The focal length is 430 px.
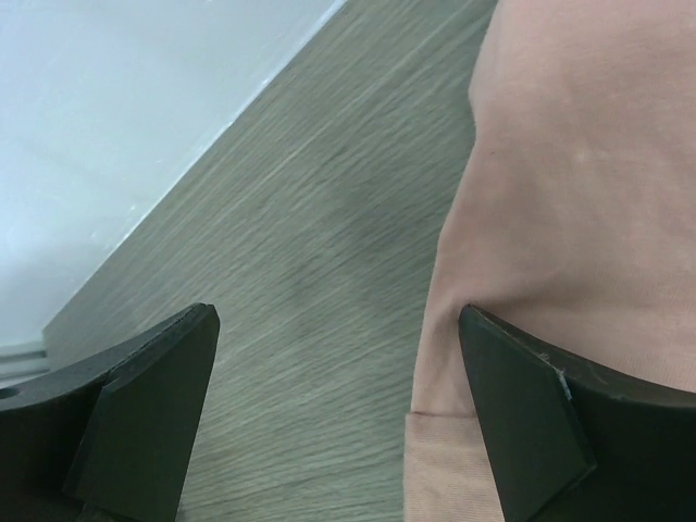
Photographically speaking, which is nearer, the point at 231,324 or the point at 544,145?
the point at 544,145

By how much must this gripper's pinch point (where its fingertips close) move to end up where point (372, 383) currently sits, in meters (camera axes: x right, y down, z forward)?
(0.013, 0.032, 0.031)

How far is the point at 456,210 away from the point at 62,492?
0.419 feet

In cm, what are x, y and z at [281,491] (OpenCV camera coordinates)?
(-3.5, 11.6, 21.5)

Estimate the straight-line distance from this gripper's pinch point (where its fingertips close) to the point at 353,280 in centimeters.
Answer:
3.8

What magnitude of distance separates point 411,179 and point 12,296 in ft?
1.12

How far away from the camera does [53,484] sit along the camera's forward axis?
0.216 ft

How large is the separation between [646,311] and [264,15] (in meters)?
0.18

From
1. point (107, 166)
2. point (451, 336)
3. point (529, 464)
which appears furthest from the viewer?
point (107, 166)

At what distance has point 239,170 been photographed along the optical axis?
0.755 feet

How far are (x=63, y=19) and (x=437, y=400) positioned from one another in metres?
0.19

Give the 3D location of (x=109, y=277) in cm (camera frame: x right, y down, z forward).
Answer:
(-18.5, 1.1, 32.7)

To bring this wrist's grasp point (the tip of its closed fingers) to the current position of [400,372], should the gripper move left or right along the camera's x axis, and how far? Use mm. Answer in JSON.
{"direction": "right", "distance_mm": 24}

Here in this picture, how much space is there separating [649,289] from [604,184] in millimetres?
32

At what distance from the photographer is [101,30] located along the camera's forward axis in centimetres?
16.0

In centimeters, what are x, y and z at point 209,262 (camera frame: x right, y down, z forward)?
(-8.2, 0.0, 24.9)

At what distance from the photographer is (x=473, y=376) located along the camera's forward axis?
137 millimetres

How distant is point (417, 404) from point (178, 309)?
0.569ft

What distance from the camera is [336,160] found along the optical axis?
19.0cm

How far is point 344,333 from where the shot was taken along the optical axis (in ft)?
0.62

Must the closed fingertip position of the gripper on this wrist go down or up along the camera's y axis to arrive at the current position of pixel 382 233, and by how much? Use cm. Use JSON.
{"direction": "up", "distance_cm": 3.1}

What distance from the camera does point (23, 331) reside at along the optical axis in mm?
406

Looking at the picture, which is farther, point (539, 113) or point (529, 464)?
point (539, 113)

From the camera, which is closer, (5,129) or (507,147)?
(507,147)

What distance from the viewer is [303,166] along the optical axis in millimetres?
202

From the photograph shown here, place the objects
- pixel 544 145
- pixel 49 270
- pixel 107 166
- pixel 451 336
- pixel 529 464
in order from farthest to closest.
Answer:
pixel 49 270 > pixel 107 166 > pixel 451 336 > pixel 544 145 > pixel 529 464

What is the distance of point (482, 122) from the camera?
0.14 metres
